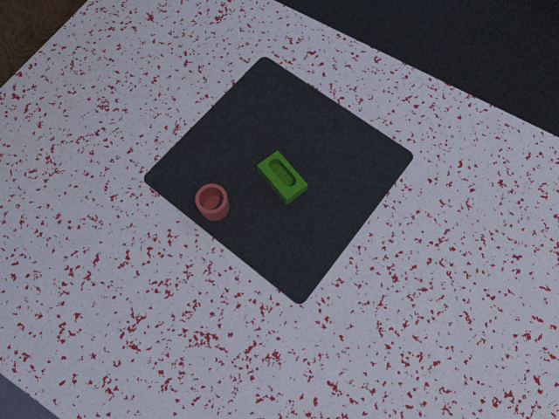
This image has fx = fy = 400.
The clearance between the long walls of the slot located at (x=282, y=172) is 0.7 inches.
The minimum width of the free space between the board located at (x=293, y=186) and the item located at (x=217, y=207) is 2.2 inches.
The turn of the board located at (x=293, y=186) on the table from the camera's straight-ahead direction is 40 degrees.
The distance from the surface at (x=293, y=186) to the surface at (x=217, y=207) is 3.9 inches.
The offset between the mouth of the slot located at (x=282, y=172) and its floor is 0.6 inches.
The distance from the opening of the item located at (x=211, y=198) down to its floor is 1.1 inches.
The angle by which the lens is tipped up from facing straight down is 19 degrees.
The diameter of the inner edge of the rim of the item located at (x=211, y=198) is 1.2 inches.
